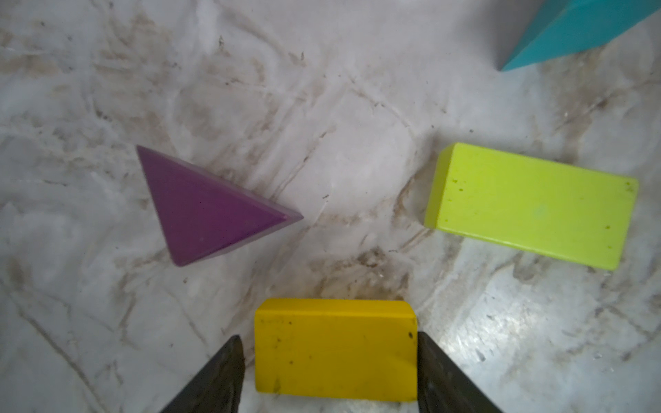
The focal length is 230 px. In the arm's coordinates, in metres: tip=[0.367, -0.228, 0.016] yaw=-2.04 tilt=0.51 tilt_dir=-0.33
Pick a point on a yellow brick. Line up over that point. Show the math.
Yellow brick: at (331, 347)
Spot straight below the gripper: (327, 345)
Error right in the picture ≈ 0.002 m
Error up in the picture ≈ 0.004 m
Picture right, in the arm's axes = (cos(yaw), sin(yaw)) = (cos(-2.04), sin(-2.04)) = (-0.452, -0.892)
Picture up, in the arm's axes = (-sin(yaw), cos(yaw)) = (0.892, -0.452)
Move = error right × picture right + error up × picture up = 0.002 × (-0.452, -0.892) + 0.004 × (0.892, -0.452) = (0.003, -0.004) m
Target = tip + move = (0.367, -0.228) + (0.003, -0.004) = (0.370, -0.232) m
Length of the move = √(0.003² + (-0.004)²) = 0.005 m
Lined up before moving (within 0.02 m)? 0.005 < 0.02, so yes
